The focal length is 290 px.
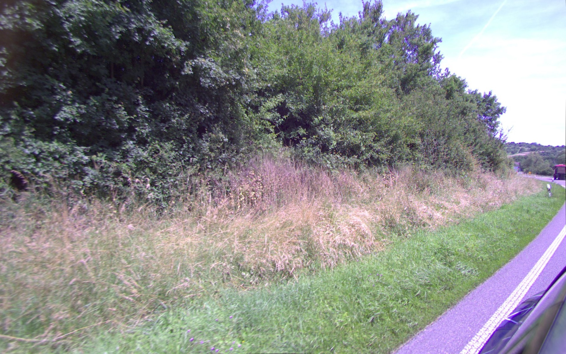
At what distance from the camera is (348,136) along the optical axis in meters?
10.3

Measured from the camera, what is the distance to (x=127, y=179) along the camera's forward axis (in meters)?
5.76

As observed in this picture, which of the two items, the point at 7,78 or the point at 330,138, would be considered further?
the point at 330,138

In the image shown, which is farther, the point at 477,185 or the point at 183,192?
the point at 477,185

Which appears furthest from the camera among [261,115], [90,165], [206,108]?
[261,115]

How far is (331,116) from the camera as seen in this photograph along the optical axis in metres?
10.1

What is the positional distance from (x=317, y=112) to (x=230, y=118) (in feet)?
9.50

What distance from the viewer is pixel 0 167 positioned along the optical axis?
15.7 ft

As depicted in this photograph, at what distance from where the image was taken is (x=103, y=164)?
549 cm

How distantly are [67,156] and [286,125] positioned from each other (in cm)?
689

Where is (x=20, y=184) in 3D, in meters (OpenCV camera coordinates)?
(-4.86, 0.20, 5.50)

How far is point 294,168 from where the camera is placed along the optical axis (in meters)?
8.51

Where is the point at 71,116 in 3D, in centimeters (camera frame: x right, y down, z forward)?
(-387, -102, 545)

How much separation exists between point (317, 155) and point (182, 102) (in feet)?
15.6

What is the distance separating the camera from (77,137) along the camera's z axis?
5.80 meters

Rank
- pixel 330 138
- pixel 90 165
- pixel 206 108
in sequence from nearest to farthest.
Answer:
pixel 90 165
pixel 206 108
pixel 330 138

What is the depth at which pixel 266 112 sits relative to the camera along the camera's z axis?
8.31 m

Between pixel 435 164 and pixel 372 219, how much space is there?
357 inches

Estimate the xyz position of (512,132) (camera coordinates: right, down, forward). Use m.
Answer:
(18.81, -3.20, 23.61)

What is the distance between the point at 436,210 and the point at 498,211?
330cm

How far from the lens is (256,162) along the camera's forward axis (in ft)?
26.1

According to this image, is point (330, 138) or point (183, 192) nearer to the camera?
point (183, 192)

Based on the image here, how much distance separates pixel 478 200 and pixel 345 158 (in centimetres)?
694
